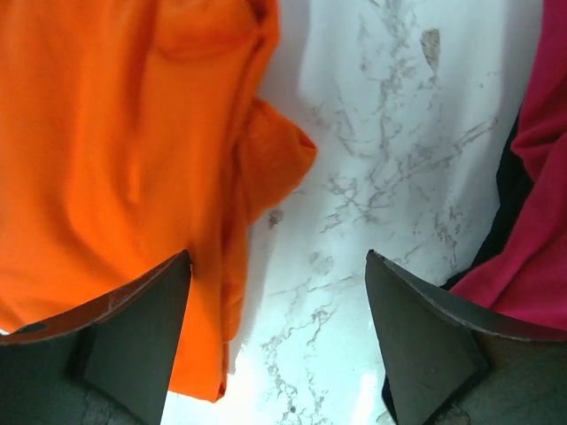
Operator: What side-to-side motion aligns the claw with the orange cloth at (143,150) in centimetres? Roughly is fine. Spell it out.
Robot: six centimetres to the left
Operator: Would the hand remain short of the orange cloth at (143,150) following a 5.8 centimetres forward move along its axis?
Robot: no
